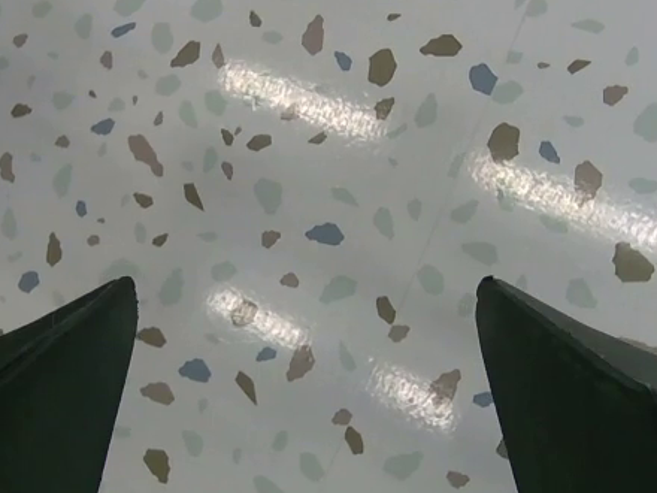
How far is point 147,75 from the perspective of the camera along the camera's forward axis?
0.328m

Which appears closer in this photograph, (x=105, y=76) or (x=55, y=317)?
(x=55, y=317)

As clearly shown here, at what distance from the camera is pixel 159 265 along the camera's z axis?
0.324 metres

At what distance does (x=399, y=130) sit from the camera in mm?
290

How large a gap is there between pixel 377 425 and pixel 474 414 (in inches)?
1.84

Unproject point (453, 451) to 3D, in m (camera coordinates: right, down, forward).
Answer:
(0.059, 0.097, 0.282)

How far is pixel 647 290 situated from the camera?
0.261m

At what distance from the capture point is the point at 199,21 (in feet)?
1.049

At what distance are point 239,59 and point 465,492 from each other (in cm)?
24.6

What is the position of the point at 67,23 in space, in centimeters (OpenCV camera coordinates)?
(-15.7, -13.5, 34.3)

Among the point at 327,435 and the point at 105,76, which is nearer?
the point at 327,435

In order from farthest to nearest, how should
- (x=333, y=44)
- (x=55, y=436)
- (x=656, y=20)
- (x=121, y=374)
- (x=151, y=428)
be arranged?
(x=151, y=428)
(x=333, y=44)
(x=656, y=20)
(x=121, y=374)
(x=55, y=436)

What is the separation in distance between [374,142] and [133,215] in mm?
142

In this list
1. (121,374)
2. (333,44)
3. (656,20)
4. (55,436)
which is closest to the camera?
(55,436)

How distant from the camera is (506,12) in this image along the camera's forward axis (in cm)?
27.7

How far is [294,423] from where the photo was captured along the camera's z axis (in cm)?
30.2

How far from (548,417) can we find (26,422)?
0.292ft

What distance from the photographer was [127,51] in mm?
331

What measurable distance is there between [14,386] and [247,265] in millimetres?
223

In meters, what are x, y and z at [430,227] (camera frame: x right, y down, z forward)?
(0.049, -0.009, 0.286)

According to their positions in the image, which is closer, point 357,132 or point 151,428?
point 357,132

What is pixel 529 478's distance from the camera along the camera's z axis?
11.8 centimetres

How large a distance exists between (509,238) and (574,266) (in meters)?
0.031
